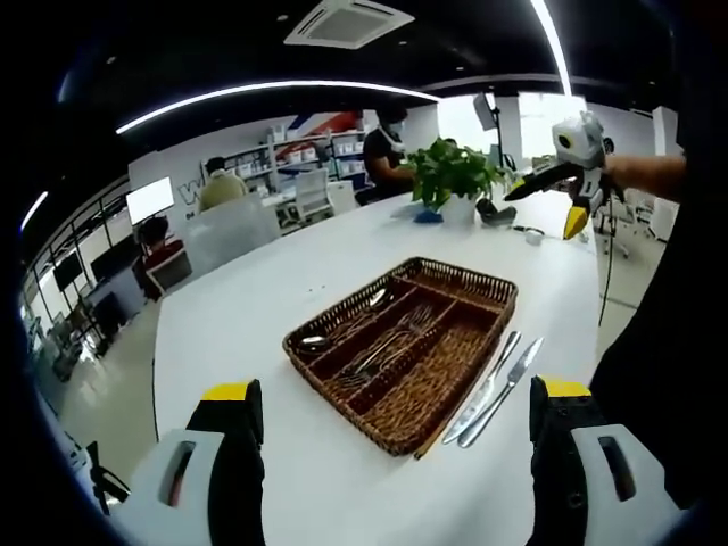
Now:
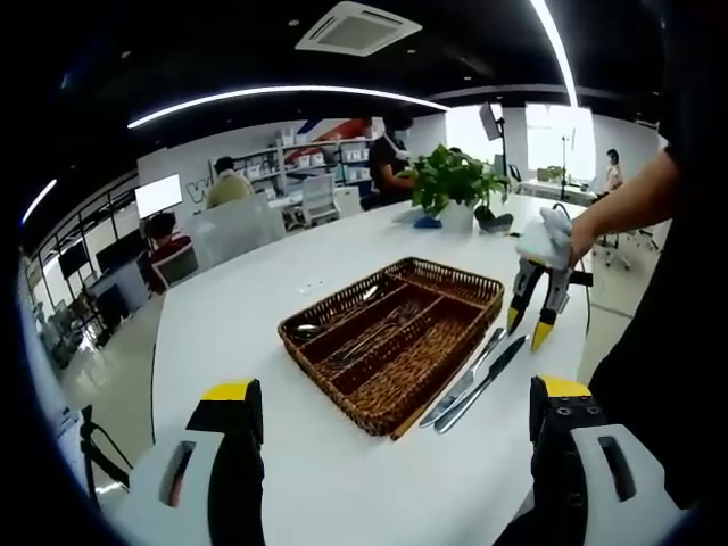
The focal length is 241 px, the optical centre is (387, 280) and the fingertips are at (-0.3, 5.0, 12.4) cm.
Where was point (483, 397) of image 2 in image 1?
[504, 406]
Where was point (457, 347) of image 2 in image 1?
[477, 357]
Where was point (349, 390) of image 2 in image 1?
[366, 408]
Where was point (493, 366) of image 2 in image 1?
[511, 374]
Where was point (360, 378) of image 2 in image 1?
[376, 394]
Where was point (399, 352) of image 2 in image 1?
[415, 362]
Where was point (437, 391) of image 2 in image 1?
[457, 404]
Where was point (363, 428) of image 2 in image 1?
[385, 449]
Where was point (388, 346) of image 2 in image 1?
[403, 358]
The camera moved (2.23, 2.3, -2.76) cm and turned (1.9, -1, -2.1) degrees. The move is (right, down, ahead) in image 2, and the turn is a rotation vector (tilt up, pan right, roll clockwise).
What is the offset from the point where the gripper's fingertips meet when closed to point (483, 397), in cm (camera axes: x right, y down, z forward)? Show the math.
Same point in image 1: (504, 406)
Lens distortion: too large to triangulate
Depth by eye ≈ 27.1 cm
Right of the camera ≈ 12.7 cm
Down from the camera ≈ 15.4 cm
From the fingertips = (right, down, depth) - fingertips = (12.7, 15.4, 27.1) - (-0.3, 5.0, 12.4) = (13.0, 10.4, 14.7) cm
Between the fingers? no
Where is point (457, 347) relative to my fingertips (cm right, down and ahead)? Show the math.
Same point in image 1: (477, 357)
Lens distortion: too large to triangulate
Depth by eye ≈ 31.0 cm
Right of the camera ≈ 9.7 cm
Down from the camera ≈ 9.2 cm
From the fingertips = (right, down, depth) - fingertips = (9.7, 9.2, 31.0) - (-0.3, 5.0, 12.4) = (10.0, 4.2, 18.6) cm
Between the fingers? no
